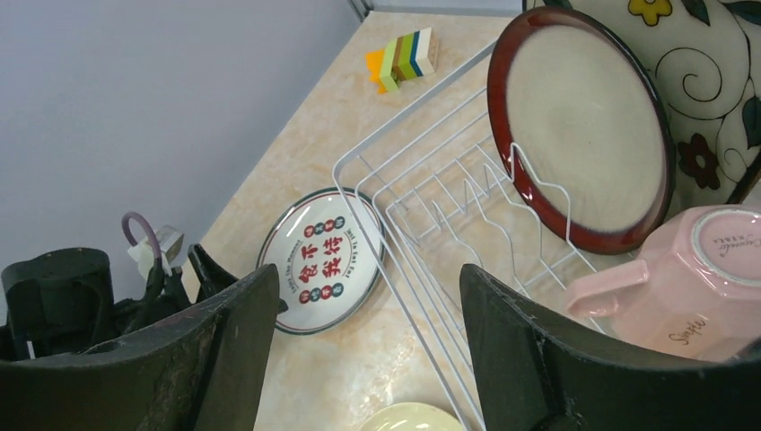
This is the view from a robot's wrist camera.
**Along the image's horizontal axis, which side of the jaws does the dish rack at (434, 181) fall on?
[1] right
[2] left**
[1] right

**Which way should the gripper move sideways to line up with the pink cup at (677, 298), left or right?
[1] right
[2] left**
[1] right

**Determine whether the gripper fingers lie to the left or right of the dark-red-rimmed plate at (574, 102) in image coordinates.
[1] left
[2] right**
[1] left

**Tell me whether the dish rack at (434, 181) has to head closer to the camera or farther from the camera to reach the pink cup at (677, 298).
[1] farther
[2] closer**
[2] closer

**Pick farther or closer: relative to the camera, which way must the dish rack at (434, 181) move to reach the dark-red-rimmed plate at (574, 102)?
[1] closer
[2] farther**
[1] closer

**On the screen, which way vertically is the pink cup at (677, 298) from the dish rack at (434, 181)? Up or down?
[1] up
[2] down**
[2] down

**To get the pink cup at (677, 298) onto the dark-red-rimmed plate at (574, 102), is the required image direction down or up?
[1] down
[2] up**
[2] up

